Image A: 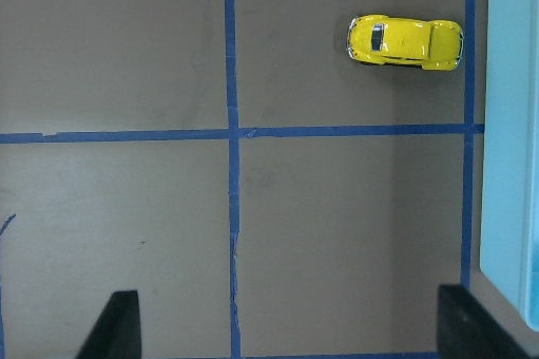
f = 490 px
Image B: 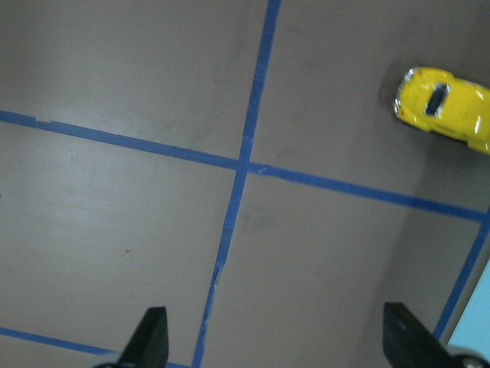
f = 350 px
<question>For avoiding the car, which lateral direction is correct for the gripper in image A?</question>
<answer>Left</answer>
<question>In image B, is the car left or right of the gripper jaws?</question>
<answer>Right</answer>
